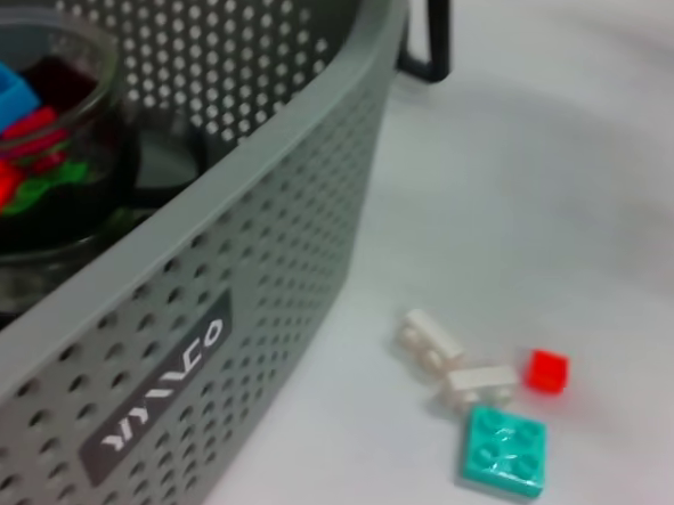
Can you tell how far the spot at pixel 274,486 is from the camera, in meters? A rough figure will do. Number only. 0.27
How far does the spot at pixel 601,335 lie from the point of view of this shot, in meters? A rough figure will do. Number only. 0.35
Please report the distance between the lens and the spot at pixel 392,461. [meters] A rough figure will do. Number only. 0.29
Which is at a greater distance from the camera, the spot at pixel 363,27 or the spot at pixel 394,410? spot at pixel 394,410
Could you estimate how far the spot at pixel 202,139 is from the camera, in meters? A rough figure will do. Number only. 0.38
what depth is the spot at pixel 79,367 at
[meters] A rough figure will do. Number only. 0.14
So how far is the spot at pixel 601,335 from the spot at pixel 79,367, in meters? A rough figure will do. Number only. 0.28
